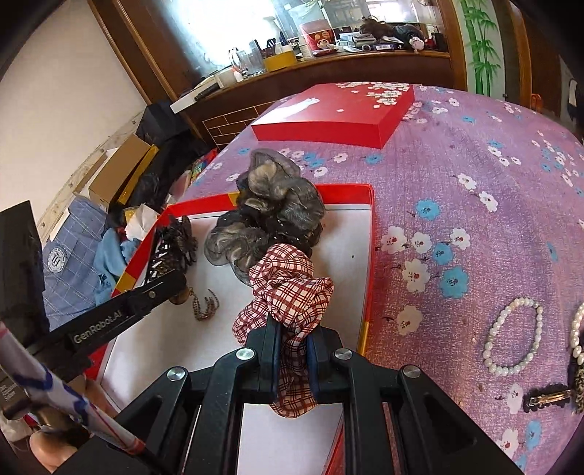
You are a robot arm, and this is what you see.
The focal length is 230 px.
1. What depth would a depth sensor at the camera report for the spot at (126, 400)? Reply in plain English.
In this image, the depth of the spot at (126, 400) is roughly 14.7 cm.
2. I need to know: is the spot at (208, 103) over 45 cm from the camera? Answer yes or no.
yes
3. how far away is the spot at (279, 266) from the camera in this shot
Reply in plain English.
The camera sees the spot at (279, 266) at a depth of 12.3 cm.
